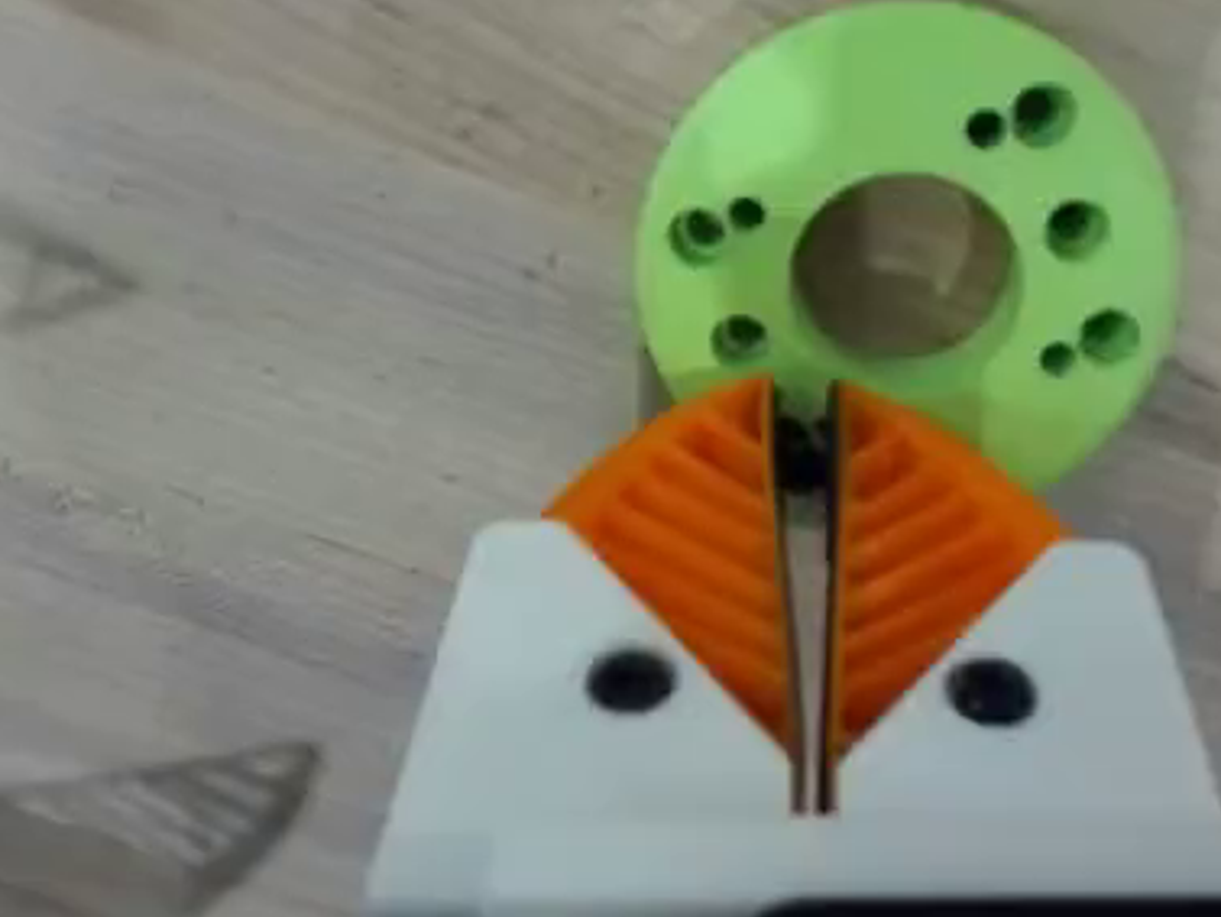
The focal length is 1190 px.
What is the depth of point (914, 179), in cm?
20.8
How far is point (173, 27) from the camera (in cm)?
20.5
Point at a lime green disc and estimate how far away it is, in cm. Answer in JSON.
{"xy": [908, 85], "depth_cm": 18.4}
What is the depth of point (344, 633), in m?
0.245
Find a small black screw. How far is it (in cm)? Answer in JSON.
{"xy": [633, 672], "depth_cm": 14.5}
